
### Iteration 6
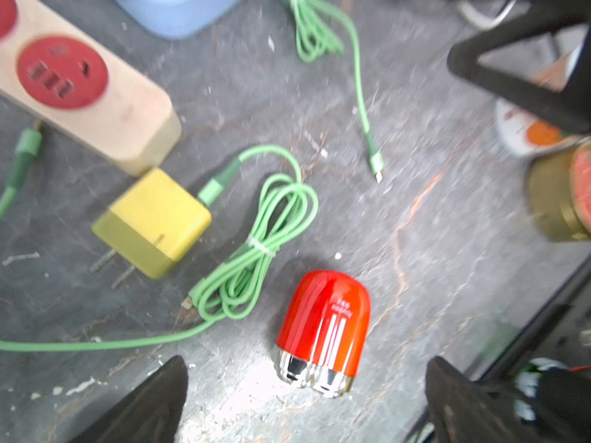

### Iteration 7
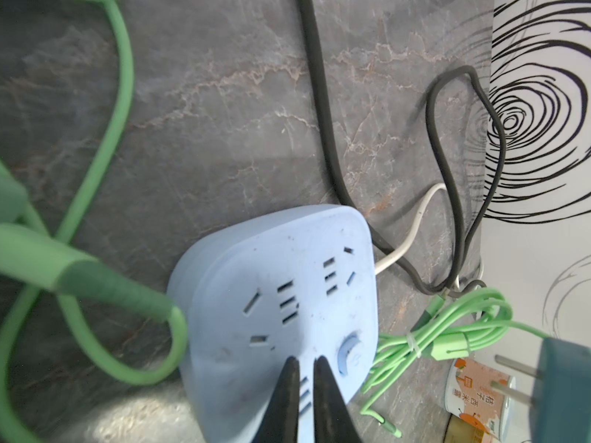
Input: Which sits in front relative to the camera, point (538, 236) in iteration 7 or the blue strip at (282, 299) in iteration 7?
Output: It's the blue strip at (282, 299) in iteration 7.
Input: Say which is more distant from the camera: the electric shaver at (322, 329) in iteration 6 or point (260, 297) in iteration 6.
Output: I'd go with point (260, 297) in iteration 6.
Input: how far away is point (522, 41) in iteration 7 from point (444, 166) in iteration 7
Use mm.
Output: The distance is about 343 millimetres.
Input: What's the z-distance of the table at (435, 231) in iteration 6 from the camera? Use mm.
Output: 221 millimetres, roughly.
